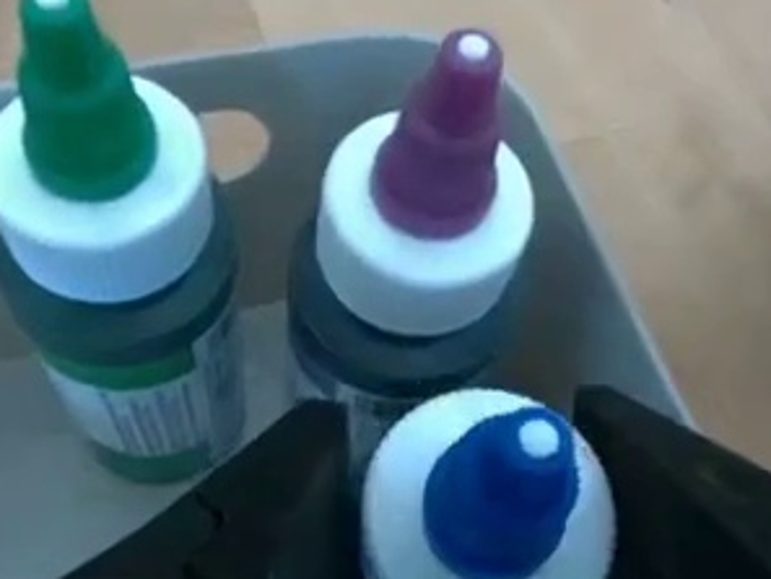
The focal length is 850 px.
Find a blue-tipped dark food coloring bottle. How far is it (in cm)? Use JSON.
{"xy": [476, 517], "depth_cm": 7.6}
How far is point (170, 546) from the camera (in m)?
0.07
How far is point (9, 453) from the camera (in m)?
0.18
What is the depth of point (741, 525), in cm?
6.9
